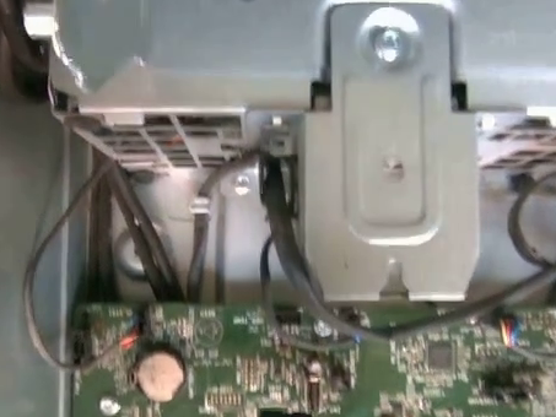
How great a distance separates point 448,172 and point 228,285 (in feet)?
0.40

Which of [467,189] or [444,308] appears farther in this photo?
[444,308]

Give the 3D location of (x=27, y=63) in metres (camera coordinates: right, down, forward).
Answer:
(-0.077, -0.045, 0.148)

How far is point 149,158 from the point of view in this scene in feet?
0.67

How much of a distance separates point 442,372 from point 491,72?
0.13 m

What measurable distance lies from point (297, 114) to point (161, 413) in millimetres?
144

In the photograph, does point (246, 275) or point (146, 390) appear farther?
point (246, 275)

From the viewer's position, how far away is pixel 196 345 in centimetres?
20.9

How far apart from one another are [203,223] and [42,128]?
81 millimetres

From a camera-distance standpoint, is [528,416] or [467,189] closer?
[467,189]

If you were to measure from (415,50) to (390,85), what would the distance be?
12 millimetres

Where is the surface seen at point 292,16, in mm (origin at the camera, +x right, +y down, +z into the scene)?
(4, -54, 142)

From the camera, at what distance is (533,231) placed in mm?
236

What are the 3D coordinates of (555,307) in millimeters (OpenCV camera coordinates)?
(124, 44, 221)

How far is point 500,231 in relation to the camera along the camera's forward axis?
0.772ft

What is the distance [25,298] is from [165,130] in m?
0.08

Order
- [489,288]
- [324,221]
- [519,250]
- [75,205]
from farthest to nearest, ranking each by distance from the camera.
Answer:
[489,288]
[519,250]
[75,205]
[324,221]

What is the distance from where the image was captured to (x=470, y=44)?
0.14 meters

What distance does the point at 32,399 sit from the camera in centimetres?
17.3

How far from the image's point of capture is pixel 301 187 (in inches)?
5.58

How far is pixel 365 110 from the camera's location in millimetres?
139

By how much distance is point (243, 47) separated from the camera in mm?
140

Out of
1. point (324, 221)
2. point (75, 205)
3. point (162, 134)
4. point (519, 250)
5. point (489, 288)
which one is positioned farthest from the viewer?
point (489, 288)
